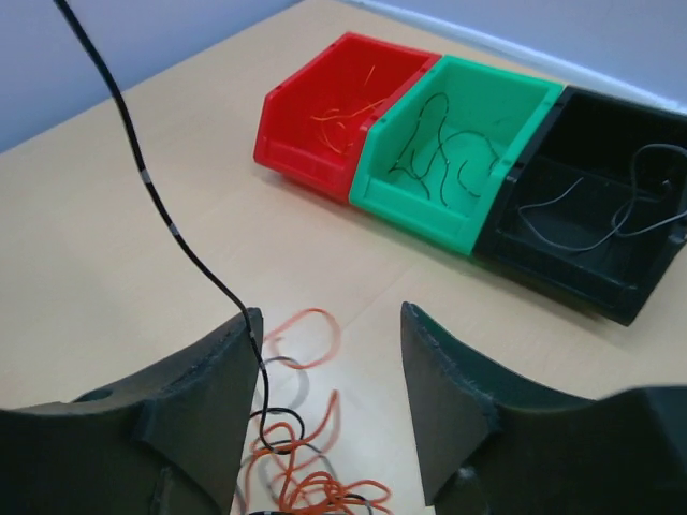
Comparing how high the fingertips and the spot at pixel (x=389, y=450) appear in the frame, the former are higher.
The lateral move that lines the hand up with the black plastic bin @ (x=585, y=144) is 22.8 cm right.
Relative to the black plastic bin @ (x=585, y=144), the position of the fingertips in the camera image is lower.
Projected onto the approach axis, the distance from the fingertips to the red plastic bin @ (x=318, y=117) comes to 34.5 cm.
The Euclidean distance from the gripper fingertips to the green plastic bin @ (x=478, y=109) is 36.3 cm.
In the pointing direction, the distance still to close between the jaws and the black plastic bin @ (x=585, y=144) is 25.0 cm.
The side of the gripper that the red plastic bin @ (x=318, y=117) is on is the left.
